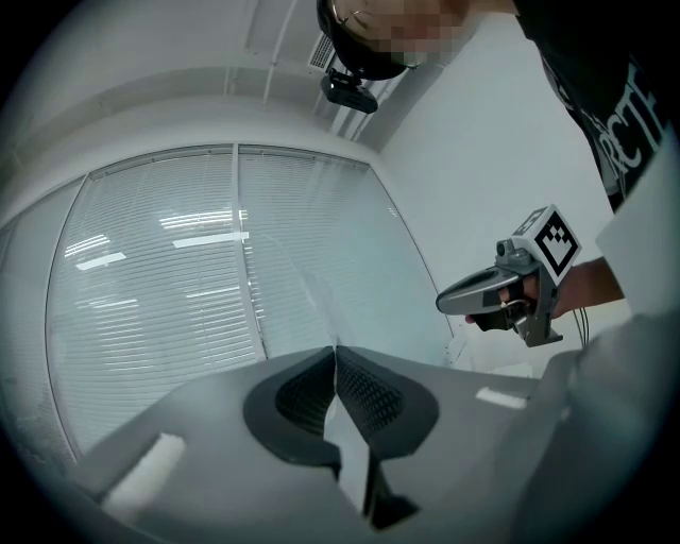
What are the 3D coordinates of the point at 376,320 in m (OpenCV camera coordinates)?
(0.173, 0.246, 0.756)

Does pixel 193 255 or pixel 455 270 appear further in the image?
pixel 455 270

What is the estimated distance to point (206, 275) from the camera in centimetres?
48.9

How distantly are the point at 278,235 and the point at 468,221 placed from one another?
120.6cm

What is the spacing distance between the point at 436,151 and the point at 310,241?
128.7 centimetres

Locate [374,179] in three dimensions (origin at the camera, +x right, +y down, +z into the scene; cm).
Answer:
(28.5, -78.8, 125.8)

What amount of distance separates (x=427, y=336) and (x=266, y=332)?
0.888m

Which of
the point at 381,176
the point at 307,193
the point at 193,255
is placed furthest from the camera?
the point at 381,176

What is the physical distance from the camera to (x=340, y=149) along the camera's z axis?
1.169m

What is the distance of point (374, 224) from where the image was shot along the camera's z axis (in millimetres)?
1011

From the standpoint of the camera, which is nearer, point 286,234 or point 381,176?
point 286,234

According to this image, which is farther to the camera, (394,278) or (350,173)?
(350,173)

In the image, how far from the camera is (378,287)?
83.5cm

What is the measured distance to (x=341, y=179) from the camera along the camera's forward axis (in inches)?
41.24

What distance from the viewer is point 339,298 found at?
2.351 feet

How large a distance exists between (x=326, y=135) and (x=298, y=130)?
271 mm

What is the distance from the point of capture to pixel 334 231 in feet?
2.760

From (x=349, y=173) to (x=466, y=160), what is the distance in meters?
0.897

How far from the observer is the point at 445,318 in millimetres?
1010

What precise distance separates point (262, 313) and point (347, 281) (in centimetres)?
40.5

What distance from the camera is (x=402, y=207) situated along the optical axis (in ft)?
4.034

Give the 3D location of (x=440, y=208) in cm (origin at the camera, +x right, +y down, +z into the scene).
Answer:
(76.8, -47.8, 108.6)

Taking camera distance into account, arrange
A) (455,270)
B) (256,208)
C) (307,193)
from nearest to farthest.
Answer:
(256,208), (307,193), (455,270)
